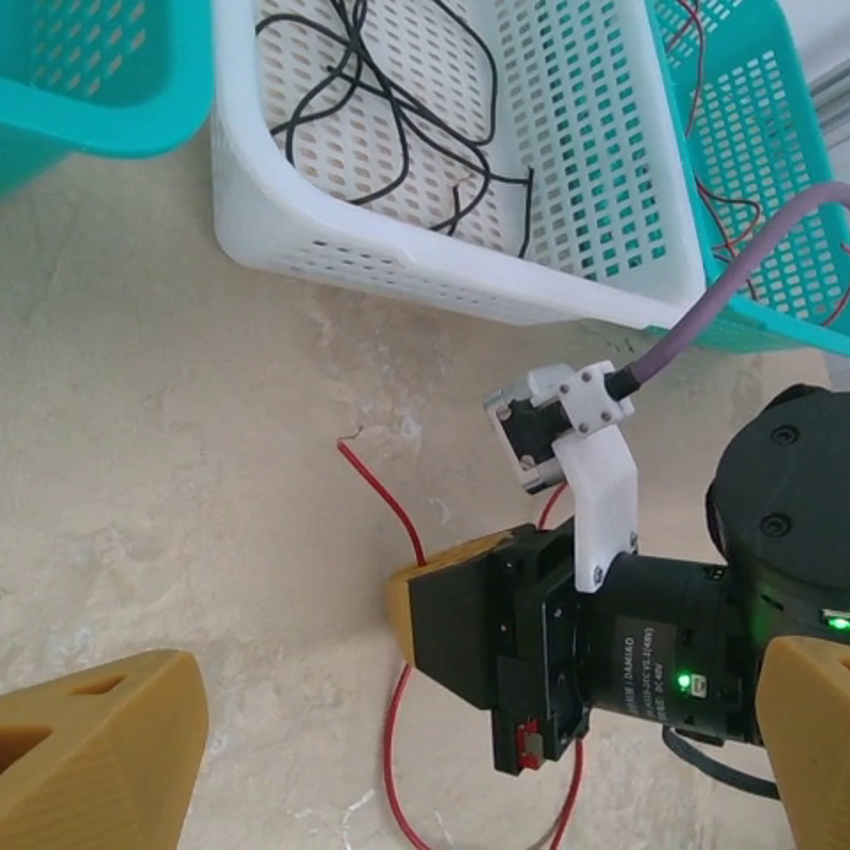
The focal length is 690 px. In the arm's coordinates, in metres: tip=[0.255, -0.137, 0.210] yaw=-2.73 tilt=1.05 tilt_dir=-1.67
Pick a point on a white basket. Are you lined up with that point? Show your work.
White basket: at (585, 110)
Where the gripper would land if lowered vertically: (93, 693)
Offset right in the picture ≈ 0.189 m
Offset up in the picture ≈ 0.334 m
Picture right, in the arm's axes = (cos(yaw), sin(yaw)) = (cos(-2.73), sin(-2.73)) = (-0.916, -0.400)
Picture up, in the arm's axes = (-sin(yaw), cos(yaw)) = (0.400, -0.916)
Move = offset right * picture right + offset up * picture up = 0.189 * (-0.916, -0.400) + 0.334 * (0.400, -0.916) = (-0.040, -0.382) m
New position = tip + move = (0.255, -0.137) + (-0.040, -0.382) = (0.215, -0.519) m
Length of the move = sqrt((-0.040)^2 + (-0.382)^2) = 0.384 m
Lined up (within 0.02 m)? 0.384 >= 0.02, so no
